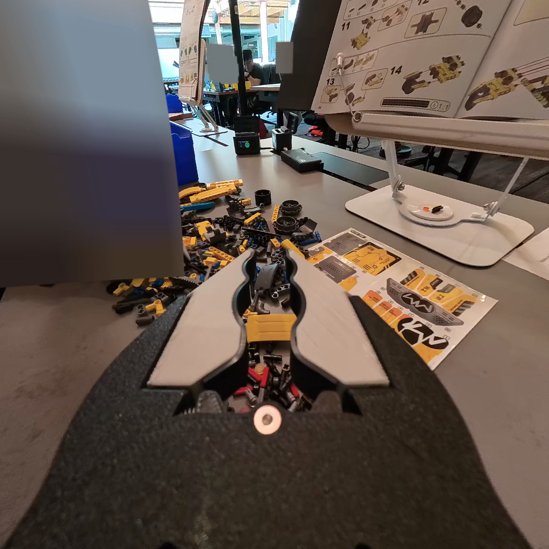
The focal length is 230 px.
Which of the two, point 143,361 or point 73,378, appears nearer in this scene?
point 143,361

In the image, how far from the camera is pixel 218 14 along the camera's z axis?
4.85 metres

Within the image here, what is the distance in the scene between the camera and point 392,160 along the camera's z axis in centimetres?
35.2

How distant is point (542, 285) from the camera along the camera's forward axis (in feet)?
0.82

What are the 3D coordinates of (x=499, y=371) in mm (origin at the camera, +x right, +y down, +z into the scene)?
(180, 77, 184)

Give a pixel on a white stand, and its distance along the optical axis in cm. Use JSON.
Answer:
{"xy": [445, 237], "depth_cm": 31.7}

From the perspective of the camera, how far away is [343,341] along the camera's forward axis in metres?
0.08

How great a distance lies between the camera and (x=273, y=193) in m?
0.47

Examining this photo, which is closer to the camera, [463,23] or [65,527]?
[65,527]

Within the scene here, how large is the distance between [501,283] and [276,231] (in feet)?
0.91

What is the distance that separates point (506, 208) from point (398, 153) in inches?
116.65

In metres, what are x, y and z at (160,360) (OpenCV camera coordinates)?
(-0.034, 0.026, 0.069)

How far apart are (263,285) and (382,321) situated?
177mm

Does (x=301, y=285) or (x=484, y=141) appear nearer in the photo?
(x=301, y=285)

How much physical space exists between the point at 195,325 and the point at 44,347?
9.69 inches

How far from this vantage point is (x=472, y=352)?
0.20m

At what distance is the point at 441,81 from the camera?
0.740ft

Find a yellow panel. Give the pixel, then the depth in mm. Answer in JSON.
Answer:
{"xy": [268, 327], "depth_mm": 209}

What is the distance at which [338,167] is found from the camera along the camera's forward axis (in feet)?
1.86

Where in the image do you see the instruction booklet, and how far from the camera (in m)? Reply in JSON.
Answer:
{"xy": [416, 53], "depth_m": 0.236}
